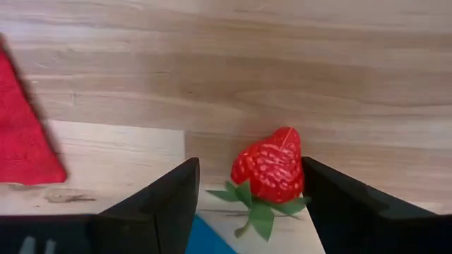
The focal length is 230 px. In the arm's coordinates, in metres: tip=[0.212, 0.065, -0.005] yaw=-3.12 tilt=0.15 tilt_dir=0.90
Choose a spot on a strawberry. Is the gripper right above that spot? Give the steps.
Strawberry: at (268, 169)
Going straight down, the gripper lands at: (252, 165)
Gap right in the picture ≈ 0.006 m
Gap up in the picture ≈ 0.007 m
Picture right, in the arm's axes = (cos(yaw), sin(yaw)) = (cos(-3.12), sin(-3.12)) = (-1.000, -0.022)
Picture up, in the arm's axes = (-sin(yaw), cos(yaw)) = (0.022, -1.000)
Move = gap right × picture right + gap up × picture up = 0.006 × (-1.000, -0.022) + 0.007 × (0.022, -1.000) = (-0.006, -0.007) m
Target = tip + move = (0.212, 0.065) + (-0.006, -0.007) = (0.206, 0.058) m
Distance to move = √((-0.006)² + (-0.007)²) = 0.009 m
Lined up (within 0.02 m)? 0.009 < 0.02, so yes
